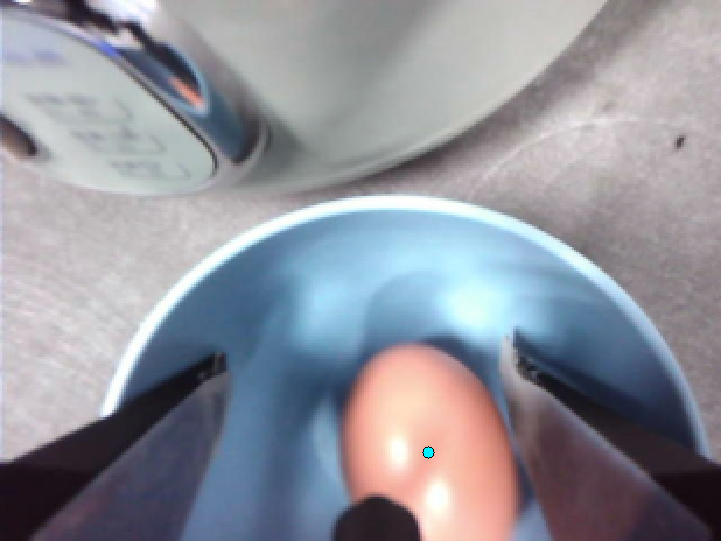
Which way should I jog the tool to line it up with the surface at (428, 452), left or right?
right
